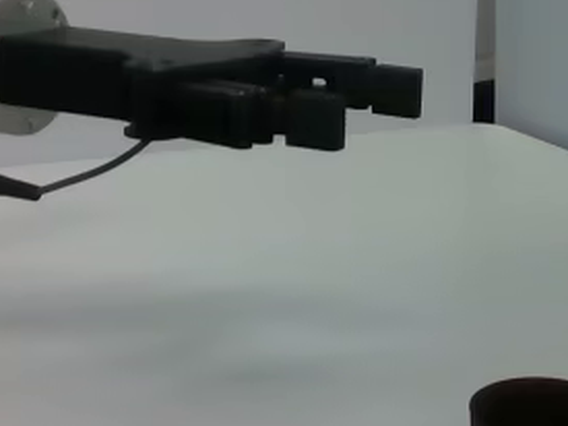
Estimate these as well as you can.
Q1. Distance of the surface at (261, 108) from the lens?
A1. 44.8 cm

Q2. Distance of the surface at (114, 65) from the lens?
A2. 45.6 cm

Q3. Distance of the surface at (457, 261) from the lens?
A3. 67.6 cm

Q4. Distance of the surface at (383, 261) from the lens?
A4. 67.8 cm

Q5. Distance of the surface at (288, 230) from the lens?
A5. 73.5 cm

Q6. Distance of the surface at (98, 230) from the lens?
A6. 73.8 cm

